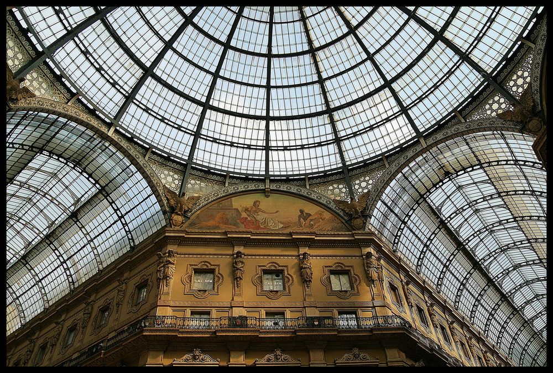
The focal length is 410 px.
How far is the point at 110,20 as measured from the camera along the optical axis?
30.2 m

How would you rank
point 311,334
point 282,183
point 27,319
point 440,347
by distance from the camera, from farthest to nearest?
point 27,319, point 282,183, point 440,347, point 311,334

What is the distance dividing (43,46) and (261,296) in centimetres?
2234

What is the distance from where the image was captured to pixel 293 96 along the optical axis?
37.5 metres

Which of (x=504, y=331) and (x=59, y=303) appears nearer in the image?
(x=59, y=303)

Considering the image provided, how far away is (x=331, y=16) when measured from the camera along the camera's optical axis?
33969 mm

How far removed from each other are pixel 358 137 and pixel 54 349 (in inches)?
1286

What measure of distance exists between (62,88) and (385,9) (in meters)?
25.1

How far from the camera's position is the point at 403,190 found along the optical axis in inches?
1499

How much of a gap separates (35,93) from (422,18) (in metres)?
28.4

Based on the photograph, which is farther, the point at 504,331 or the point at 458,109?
the point at 504,331

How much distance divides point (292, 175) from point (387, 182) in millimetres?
8409

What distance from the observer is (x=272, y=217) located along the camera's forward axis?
34344mm

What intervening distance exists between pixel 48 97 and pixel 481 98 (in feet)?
102

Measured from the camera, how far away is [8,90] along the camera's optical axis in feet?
80.3

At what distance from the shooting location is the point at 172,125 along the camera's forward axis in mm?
35812

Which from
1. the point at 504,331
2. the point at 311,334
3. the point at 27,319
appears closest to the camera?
the point at 311,334

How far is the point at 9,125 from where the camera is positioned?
94.3 feet

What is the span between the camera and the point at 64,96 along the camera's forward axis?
29500mm

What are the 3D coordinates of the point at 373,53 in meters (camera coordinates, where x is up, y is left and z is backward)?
(11.19, -8.15, -34.34)

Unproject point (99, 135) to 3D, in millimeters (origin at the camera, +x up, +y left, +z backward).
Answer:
(3990, 13898, -32062)

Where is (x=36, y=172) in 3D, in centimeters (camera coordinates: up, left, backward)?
(124, 2161, -3678)

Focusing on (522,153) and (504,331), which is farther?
(504,331)
